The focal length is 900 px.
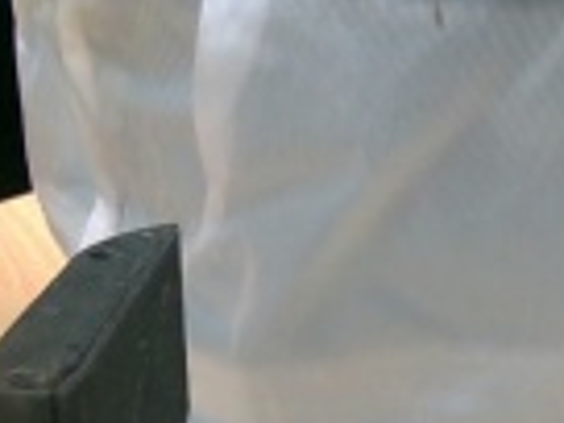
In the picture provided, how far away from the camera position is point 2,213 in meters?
0.599

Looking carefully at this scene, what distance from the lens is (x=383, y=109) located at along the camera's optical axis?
18.7 cm

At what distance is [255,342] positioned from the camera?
8.83 inches

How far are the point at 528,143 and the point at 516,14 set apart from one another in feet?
0.092

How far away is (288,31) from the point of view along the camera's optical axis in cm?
18.4

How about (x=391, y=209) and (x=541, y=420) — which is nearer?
(x=391, y=209)

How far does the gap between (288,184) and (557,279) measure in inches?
2.64

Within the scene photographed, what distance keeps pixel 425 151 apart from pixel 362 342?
5.6 cm

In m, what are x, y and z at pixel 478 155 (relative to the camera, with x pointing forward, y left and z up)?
(0.190, -0.042, 0.012)

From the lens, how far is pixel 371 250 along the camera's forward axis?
0.206m

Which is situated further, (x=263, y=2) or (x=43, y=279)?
(x=43, y=279)

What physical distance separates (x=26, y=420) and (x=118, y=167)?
0.196 meters

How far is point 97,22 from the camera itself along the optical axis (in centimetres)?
23.8

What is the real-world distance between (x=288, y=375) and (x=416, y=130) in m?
0.077

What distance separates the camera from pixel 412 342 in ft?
0.722

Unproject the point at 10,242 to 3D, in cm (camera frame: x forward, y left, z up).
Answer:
(57.3, 16.5, -1.9)

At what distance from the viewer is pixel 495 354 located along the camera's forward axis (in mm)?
219

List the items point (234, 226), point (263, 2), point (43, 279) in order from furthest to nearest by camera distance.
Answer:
1. point (43, 279)
2. point (234, 226)
3. point (263, 2)

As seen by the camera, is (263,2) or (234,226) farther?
(234,226)

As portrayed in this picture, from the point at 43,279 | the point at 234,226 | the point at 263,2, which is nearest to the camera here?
the point at 263,2

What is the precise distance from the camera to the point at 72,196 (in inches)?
12.01

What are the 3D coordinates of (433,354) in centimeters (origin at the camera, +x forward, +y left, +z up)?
(22.1, -3.8, -3.6)
